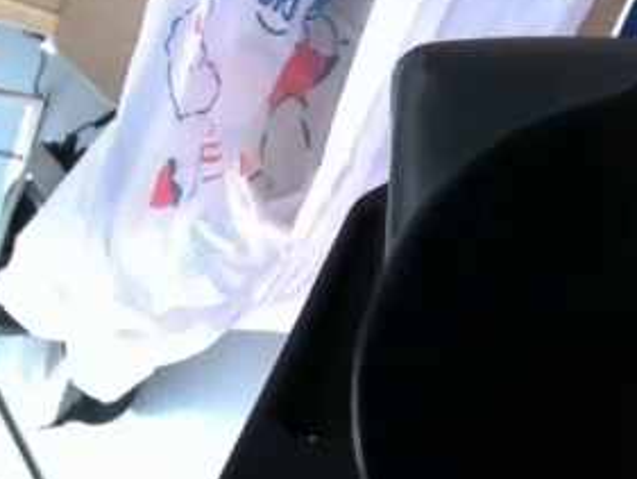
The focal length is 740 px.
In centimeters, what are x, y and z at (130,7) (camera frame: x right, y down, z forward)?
(-13.5, -17.2, 58.3)

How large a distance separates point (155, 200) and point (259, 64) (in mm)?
91

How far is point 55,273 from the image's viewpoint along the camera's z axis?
37.0cm

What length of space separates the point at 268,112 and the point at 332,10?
65 mm

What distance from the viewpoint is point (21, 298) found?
0.369m

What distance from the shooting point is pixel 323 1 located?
0.406 meters

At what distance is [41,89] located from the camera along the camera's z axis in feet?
7.905

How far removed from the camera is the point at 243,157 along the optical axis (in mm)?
424

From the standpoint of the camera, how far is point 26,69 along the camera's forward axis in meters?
2.459

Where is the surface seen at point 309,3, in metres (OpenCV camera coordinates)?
(-0.003, -0.127, 0.407)

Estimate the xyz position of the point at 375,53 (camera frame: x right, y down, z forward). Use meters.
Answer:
(0.021, -0.066, 0.264)

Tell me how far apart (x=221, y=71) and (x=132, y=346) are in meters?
0.153

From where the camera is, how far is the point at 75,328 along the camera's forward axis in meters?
0.350

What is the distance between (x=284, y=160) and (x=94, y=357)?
15.2 cm

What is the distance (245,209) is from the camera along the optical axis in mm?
433

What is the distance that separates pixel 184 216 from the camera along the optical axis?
16.14 inches
